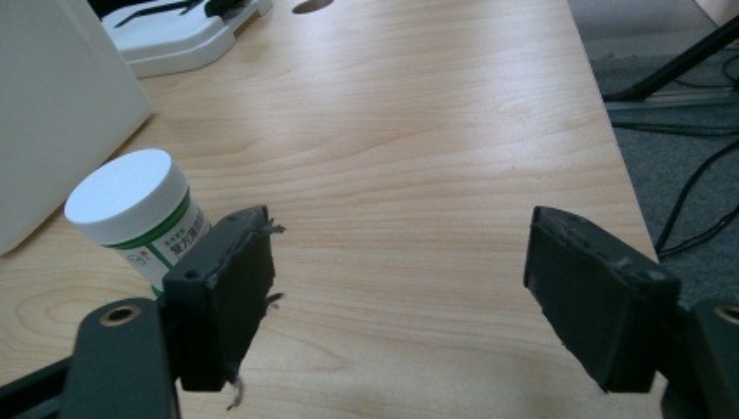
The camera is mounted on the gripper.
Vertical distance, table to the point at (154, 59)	0.019 meters
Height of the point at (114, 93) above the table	0.035 meters
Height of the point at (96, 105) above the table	0.036 meters
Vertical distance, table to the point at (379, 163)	0.000 meters
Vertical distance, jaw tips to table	0.038 meters
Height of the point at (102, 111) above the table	0.031 meters
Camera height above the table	0.121 meters
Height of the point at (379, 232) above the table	0.000 meters
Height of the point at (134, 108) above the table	0.020 meters
